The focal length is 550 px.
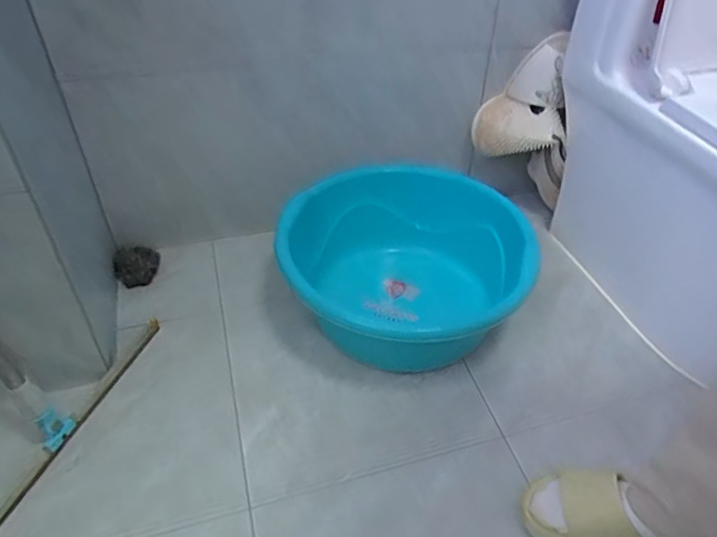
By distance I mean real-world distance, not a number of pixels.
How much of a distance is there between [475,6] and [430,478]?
2.907 feet

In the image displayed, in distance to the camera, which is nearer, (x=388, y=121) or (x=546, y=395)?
(x=546, y=395)

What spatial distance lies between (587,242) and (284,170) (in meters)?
0.69

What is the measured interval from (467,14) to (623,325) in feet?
2.29

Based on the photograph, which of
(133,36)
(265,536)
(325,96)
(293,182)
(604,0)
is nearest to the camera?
(265,536)

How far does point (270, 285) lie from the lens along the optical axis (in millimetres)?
1114

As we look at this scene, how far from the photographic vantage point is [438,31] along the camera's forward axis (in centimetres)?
110.5

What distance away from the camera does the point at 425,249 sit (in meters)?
1.12

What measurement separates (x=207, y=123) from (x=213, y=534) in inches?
29.54

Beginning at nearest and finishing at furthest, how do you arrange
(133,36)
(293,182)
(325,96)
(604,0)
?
(133,36), (604,0), (325,96), (293,182)

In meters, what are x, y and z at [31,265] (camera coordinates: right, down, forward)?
(-0.430, -0.004, 0.756)

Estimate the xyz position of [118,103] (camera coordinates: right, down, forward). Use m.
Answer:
(-0.412, -0.286, 0.977)

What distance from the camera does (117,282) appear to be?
108.4 centimetres

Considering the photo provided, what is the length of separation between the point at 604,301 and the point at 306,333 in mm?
614

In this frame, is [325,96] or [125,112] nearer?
[125,112]

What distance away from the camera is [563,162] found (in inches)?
45.62

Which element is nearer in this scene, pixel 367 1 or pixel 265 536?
pixel 265 536

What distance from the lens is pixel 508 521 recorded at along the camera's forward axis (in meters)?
0.77

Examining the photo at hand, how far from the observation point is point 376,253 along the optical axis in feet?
3.72

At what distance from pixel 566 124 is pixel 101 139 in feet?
2.97

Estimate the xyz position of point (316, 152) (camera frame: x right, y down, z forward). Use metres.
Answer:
(-0.090, -0.255, 1.211)

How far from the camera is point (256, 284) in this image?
1113mm

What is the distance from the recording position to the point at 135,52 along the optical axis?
2.998ft
